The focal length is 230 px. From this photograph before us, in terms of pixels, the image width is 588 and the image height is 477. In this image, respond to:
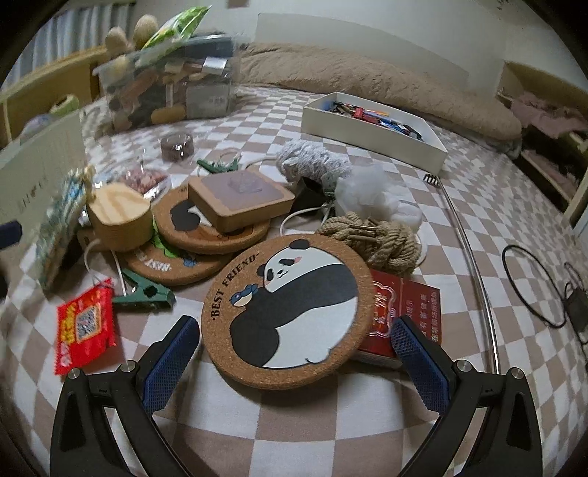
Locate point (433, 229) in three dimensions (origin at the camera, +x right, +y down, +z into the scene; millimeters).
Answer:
(149, -25, 214)

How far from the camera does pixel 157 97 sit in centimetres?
35.0

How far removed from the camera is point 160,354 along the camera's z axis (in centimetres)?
7.1

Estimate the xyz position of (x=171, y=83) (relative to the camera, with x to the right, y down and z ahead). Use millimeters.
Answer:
(-270, -368, 333)

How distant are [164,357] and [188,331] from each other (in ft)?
0.075

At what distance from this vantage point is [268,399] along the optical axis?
9.7 centimetres

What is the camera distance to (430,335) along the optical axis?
0.341ft

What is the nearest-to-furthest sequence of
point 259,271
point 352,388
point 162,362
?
point 162,362, point 352,388, point 259,271

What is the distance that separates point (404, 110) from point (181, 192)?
34.78 inches

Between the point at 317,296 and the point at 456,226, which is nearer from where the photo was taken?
the point at 317,296

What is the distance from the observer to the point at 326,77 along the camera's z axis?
658 millimetres

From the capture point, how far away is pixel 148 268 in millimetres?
130

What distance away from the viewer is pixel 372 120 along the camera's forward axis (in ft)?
1.549

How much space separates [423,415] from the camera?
0.091m

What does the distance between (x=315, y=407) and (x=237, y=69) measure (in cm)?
61.5

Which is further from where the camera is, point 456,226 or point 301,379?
point 456,226

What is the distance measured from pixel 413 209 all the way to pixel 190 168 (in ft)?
0.811

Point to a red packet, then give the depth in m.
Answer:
(419, 302), 0.120 m

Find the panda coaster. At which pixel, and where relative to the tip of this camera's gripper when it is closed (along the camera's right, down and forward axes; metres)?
(290, 312), offset (-0.004, -0.009, -0.026)
